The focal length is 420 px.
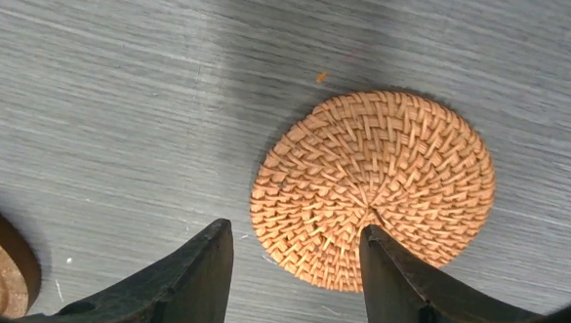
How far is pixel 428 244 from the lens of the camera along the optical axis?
0.174 meters

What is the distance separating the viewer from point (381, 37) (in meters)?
0.140

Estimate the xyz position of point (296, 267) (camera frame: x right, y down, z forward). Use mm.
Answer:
(5, 47, 186)

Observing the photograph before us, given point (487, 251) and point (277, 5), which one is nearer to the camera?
point (277, 5)

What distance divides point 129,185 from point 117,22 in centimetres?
6.7

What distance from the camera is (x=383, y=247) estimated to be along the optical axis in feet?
0.367

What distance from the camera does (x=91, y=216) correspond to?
0.613ft

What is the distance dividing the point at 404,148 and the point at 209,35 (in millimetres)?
79

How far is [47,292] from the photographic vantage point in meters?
0.216

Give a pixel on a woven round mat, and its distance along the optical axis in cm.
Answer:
(373,188), 16.2 cm

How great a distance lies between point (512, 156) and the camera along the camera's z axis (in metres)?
0.162

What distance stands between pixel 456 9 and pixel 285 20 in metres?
0.055

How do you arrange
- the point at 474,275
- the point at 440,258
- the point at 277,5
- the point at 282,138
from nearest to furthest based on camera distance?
the point at 277,5
the point at 282,138
the point at 440,258
the point at 474,275

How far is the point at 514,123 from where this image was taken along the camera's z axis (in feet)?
0.507

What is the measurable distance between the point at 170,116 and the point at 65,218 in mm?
75

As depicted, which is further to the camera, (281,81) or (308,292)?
(308,292)

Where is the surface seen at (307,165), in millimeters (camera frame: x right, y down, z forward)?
(9, 2, 160)

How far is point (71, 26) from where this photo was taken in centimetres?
14.2
